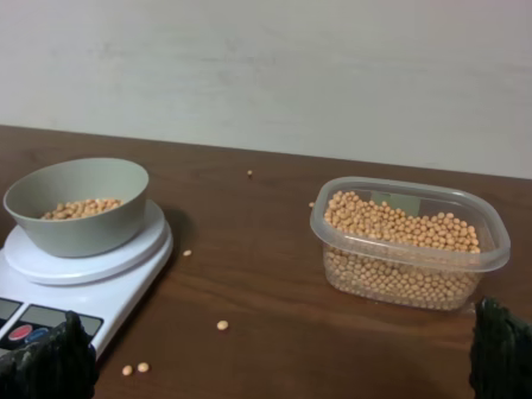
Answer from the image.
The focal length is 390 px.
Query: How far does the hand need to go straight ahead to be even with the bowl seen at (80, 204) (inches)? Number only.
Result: 10.8
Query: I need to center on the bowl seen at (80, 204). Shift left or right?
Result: left
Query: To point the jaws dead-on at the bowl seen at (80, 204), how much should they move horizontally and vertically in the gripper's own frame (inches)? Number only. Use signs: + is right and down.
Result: [-7.5, 3.1]
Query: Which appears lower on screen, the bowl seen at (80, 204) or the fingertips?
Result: the fingertips
